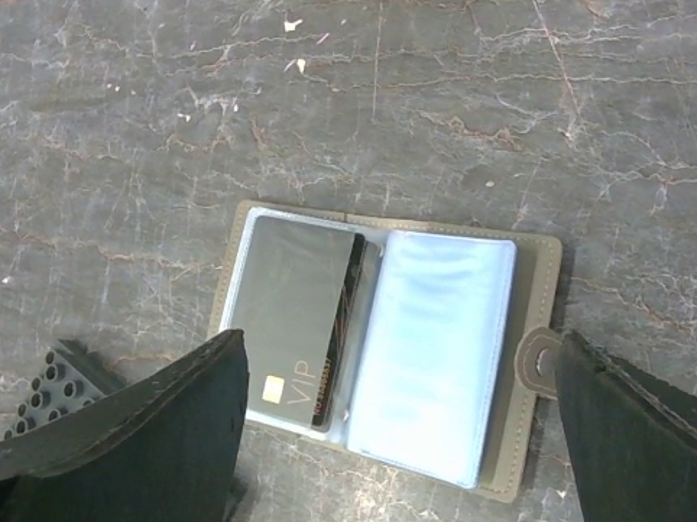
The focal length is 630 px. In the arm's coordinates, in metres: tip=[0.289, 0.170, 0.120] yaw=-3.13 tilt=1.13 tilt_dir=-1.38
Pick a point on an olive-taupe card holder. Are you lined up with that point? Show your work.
Olive-taupe card holder: at (540, 250)
Going straight down, the gripper lands at: (491, 364)
Offset right in the picture ≈ 0.018 m
Offset up in the picture ≈ 0.045 m
Picture right, in the arm's axes = (cos(yaw), sin(yaw)) = (cos(-3.13), sin(-3.13)) = (-1.000, -0.012)
Picture up, in the arm's axes = (-sin(yaw), cos(yaw)) = (0.012, -1.000)
Move = offset right × picture right + offset up × picture up = 0.018 × (-1.000, -0.012) + 0.045 × (0.012, -1.000) = (-0.017, -0.045) m
New position = tip + move = (0.289, 0.170) + (-0.017, -0.045) = (0.272, 0.125) m
Length of the move = √((-0.017)² + (-0.045)²) = 0.048 m
Lined up (within 0.02 m)? 0.048 ≥ 0.02, so no
